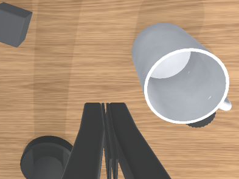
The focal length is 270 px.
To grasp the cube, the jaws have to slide left.
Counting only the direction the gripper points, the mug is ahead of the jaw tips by 23 centimetres.
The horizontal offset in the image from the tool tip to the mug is 12 centimetres to the right.
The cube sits 33 centimetres from the camera.
